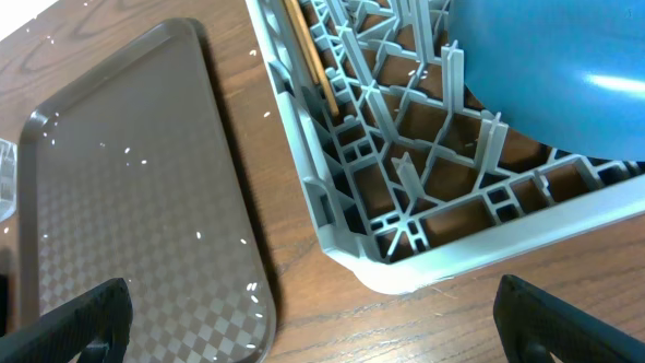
Prompt: Of point <155, 68> and point <537, 157>, which has the smaller depth? Use a full sentence.
Response: Measured from the camera, the closer of point <155, 68> and point <537, 157> is point <537, 157>.

Prompt: For this image, determine the depth of point <303, 305>. Use a full sentence.
Response: Along the camera's viewing axis, point <303, 305> is 292 millimetres out.

Prompt: Of the two, point <23, 217> and point <347, 197>, which one is farther back? Use a full sentence.
Response: Of point <23, 217> and point <347, 197>, the more distant from the viewpoint is point <23, 217>.

